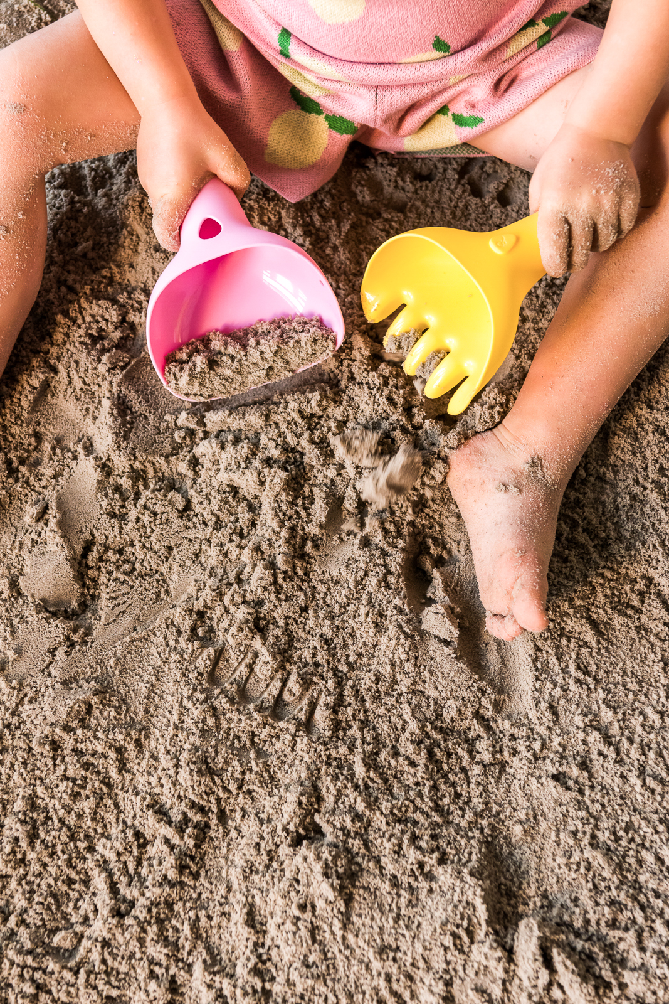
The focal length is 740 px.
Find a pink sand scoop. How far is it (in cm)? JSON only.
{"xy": [231, 280], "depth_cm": 44.1}
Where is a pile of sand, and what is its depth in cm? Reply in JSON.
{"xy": [247, 357], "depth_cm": 44.1}
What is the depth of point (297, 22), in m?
0.414
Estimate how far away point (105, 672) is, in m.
0.422
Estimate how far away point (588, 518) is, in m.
0.458
